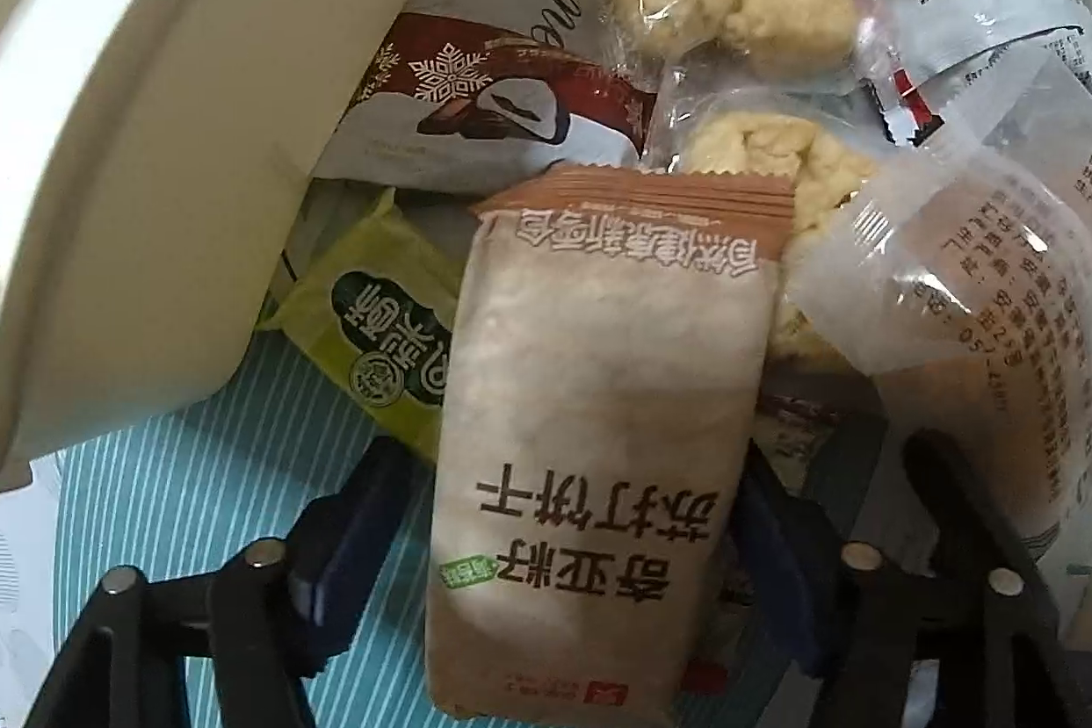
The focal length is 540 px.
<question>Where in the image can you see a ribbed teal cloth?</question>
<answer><209, 504></answer>
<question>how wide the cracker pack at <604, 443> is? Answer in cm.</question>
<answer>5.4 centimeters</answer>
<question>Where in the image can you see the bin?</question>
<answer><148, 82></answer>
